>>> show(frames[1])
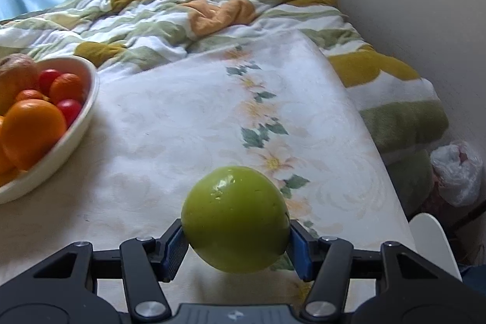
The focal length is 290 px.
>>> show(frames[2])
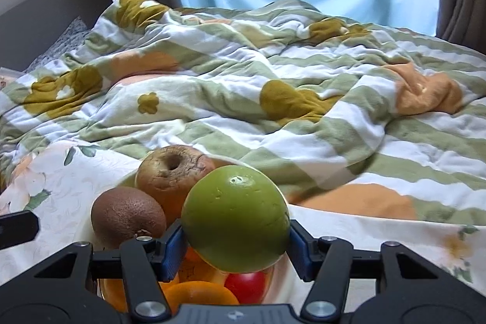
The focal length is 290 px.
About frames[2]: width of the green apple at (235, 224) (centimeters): 4.5
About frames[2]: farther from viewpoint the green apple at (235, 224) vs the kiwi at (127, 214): kiwi
